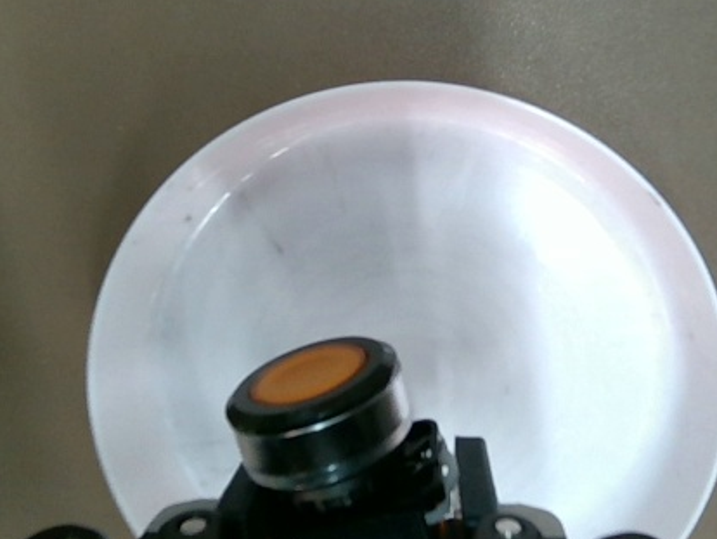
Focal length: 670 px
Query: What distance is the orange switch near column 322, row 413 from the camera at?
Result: 124 millimeters
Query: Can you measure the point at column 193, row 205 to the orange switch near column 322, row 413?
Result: 92 millimeters
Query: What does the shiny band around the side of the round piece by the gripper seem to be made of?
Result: The shiny band seems to be made of metal.
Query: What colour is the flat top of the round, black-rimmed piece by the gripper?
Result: Orange
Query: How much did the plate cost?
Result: Can't tell from the photo
